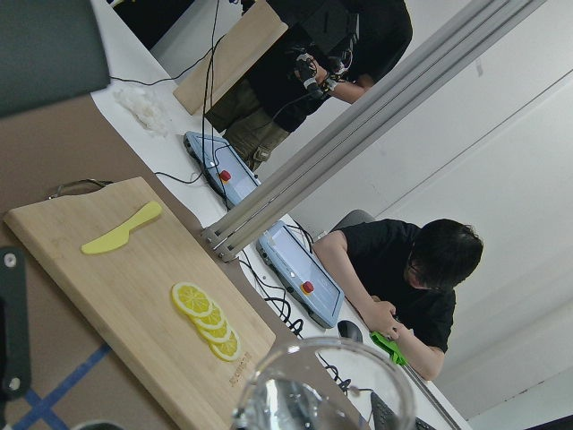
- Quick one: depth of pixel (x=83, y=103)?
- About 67.5 centimeters.
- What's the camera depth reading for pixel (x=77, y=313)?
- About 42.5 centimeters.
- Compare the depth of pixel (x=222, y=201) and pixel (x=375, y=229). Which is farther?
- Pixel (x=375, y=229).
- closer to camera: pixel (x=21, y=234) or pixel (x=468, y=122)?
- Pixel (x=21, y=234).
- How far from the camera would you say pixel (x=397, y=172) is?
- About 249.1 centimeters.
